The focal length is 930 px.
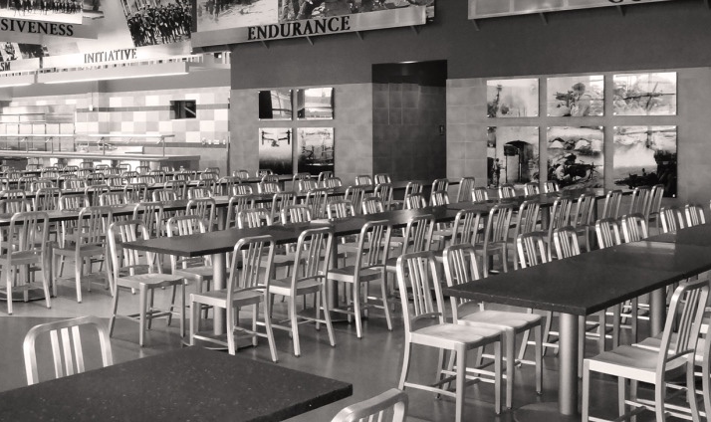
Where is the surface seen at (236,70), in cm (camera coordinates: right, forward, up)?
(-216, 1680, 255)

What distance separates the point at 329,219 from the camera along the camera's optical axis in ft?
26.8

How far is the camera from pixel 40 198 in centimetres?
1049

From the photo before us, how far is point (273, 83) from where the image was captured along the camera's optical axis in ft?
53.1

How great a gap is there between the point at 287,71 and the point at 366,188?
4.46 m

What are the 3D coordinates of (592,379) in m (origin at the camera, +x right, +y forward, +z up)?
(1.38, 5.48, -0.98)

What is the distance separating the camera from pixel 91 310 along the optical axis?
289 inches

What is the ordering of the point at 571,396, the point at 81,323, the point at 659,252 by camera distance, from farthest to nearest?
the point at 659,252, the point at 571,396, the point at 81,323

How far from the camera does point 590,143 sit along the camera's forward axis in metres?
13.2

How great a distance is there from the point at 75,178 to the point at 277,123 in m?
3.98

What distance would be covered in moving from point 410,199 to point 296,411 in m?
7.58

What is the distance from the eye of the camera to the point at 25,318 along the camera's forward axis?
22.7 ft

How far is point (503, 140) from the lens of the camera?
45.8 feet

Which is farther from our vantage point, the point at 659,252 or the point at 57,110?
the point at 57,110

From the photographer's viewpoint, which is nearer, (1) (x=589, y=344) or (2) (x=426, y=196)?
(1) (x=589, y=344)

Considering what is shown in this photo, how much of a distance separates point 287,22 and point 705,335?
12024mm

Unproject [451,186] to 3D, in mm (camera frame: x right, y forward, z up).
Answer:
(1460, 14377, 369)

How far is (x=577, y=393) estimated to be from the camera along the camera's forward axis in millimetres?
4633

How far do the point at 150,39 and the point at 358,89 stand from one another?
6039mm

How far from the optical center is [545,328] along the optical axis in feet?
18.6

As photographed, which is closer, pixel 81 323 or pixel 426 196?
pixel 81 323

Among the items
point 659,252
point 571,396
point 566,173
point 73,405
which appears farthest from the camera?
point 566,173

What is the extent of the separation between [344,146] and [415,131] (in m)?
1.56
